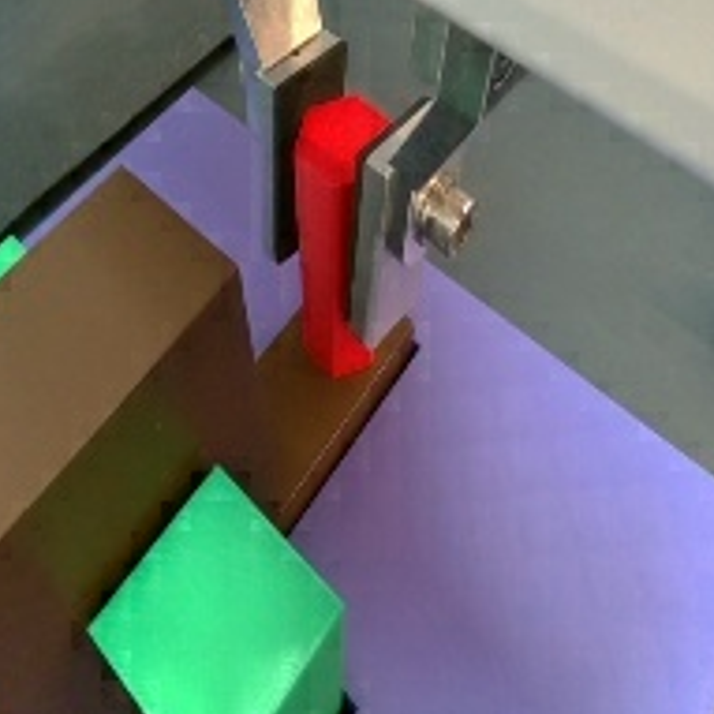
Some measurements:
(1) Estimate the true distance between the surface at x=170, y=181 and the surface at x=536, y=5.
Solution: 178 millimeters
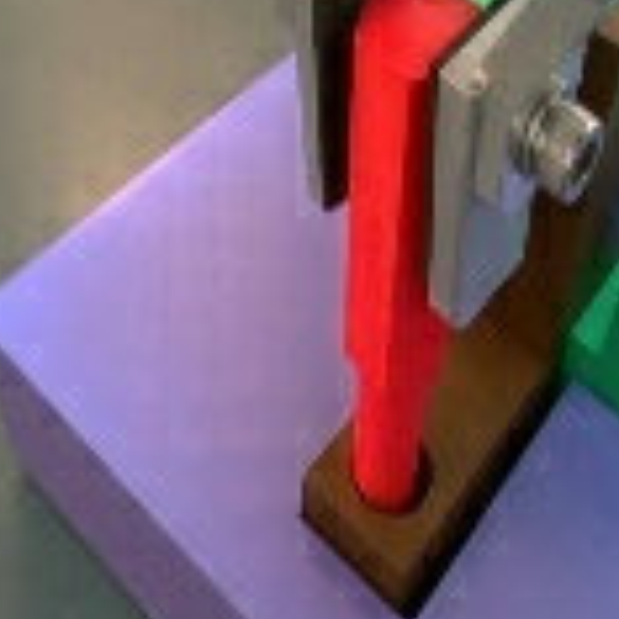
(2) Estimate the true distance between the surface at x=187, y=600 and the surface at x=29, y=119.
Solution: 210 millimeters
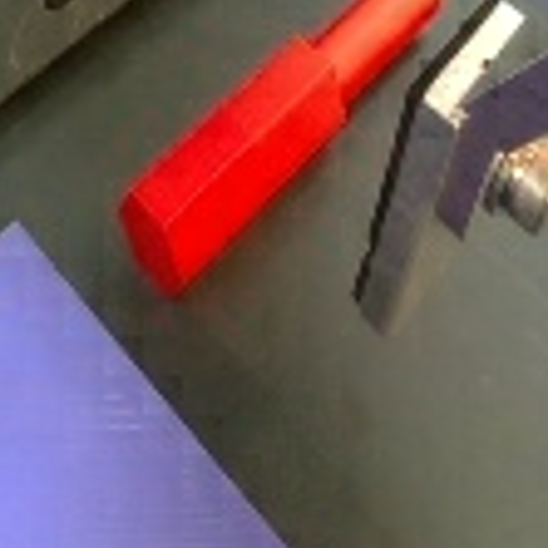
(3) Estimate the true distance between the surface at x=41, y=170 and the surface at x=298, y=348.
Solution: 75 millimeters
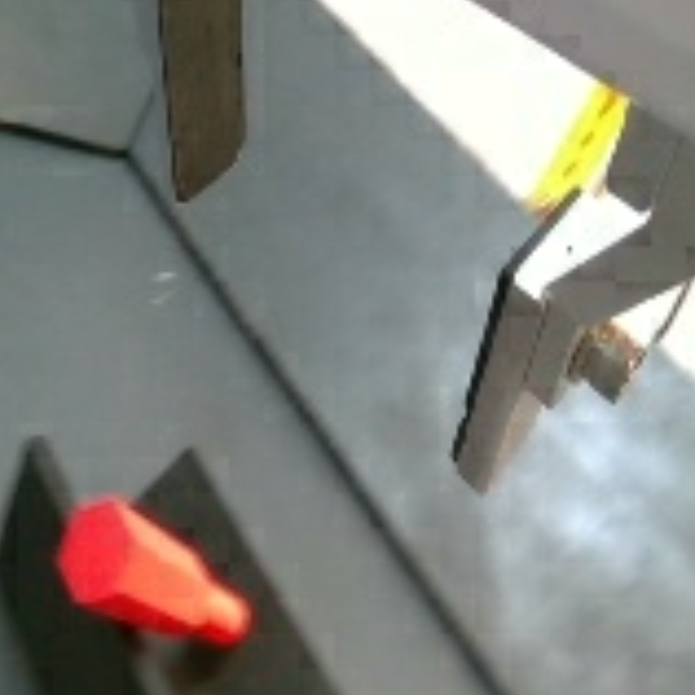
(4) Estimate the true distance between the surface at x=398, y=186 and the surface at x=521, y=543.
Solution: 216 millimeters
